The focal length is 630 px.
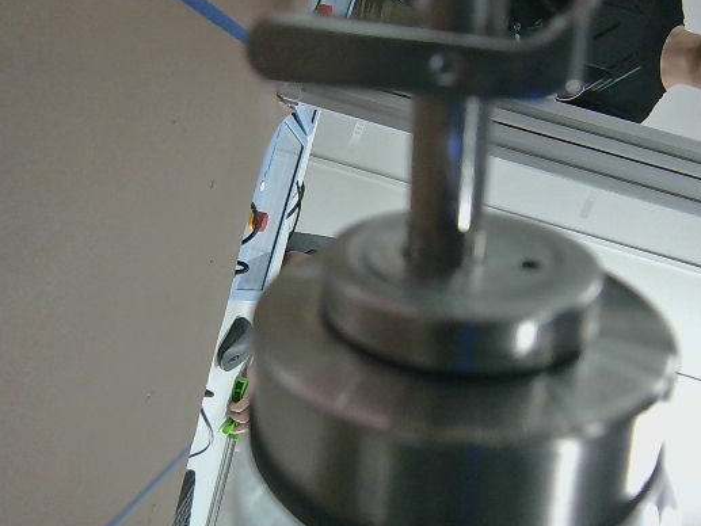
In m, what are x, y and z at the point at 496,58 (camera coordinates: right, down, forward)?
(0.029, -0.040, 0.124)

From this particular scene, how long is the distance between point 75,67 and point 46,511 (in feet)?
0.890

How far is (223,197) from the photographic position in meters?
0.542

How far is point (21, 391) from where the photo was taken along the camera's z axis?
32.4cm

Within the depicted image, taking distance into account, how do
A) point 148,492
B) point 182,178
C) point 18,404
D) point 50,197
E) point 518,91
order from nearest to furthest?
1. point 518,91
2. point 50,197
3. point 18,404
4. point 182,178
5. point 148,492

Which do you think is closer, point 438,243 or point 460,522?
point 460,522

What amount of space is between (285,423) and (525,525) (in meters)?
0.057

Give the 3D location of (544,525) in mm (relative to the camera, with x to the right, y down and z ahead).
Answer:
(42, 57, 135)

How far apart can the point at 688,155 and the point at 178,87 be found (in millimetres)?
431

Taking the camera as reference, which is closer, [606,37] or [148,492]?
[148,492]

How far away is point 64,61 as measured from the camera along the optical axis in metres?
0.282

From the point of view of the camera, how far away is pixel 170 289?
48.4cm

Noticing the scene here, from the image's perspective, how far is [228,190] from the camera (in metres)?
0.549

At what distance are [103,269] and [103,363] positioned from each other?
7.4 cm

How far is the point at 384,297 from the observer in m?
0.140

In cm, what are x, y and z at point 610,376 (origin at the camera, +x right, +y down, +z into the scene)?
(6.1, 2.7, 14.6)

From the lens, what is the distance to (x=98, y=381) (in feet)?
1.342

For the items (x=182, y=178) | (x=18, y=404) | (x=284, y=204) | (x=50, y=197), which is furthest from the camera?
(x=284, y=204)

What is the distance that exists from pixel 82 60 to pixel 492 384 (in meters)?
0.252

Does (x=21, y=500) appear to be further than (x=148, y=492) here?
No

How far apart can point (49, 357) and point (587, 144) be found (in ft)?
1.495

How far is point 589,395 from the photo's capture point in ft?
0.456

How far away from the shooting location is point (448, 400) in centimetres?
13.3
